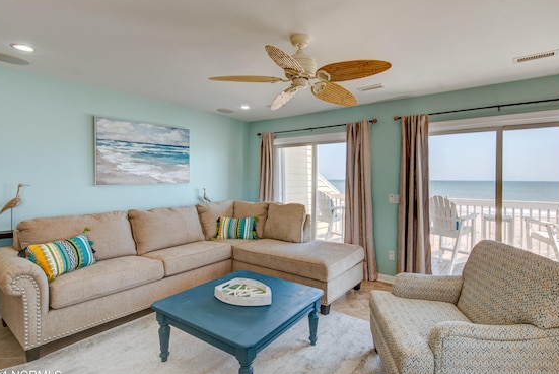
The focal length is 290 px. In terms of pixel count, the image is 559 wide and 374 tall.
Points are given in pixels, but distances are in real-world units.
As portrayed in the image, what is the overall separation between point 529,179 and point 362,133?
6.35 ft

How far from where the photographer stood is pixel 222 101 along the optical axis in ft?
12.9

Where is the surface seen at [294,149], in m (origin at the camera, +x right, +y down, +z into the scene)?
(0.28, -0.65, 4.95)

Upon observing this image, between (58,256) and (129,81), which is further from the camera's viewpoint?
(129,81)

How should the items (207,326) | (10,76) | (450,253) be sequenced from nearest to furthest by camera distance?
(207,326) < (10,76) < (450,253)

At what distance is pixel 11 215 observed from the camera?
2.97 m

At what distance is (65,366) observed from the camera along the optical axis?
2.18 metres

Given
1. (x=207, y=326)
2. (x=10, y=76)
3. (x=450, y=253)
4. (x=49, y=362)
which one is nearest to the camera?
(x=207, y=326)

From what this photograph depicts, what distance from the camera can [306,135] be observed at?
4.63 meters

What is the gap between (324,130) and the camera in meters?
4.42

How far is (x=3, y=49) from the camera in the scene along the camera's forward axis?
2431 millimetres

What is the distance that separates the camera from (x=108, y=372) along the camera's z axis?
210cm

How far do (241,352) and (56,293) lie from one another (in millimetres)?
1641

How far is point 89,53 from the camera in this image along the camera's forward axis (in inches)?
97.6

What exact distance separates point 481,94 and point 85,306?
443 cm

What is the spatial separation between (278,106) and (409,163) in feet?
6.48

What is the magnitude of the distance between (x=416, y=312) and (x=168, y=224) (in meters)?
2.92

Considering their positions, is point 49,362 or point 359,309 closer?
point 49,362

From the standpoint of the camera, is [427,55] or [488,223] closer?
[427,55]

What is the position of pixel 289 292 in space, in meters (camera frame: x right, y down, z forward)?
(0.09, 0.85, 2.35)

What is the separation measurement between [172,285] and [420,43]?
325 cm

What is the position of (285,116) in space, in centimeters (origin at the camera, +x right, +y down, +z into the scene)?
(12, -121, 483)

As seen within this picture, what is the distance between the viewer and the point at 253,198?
5386mm
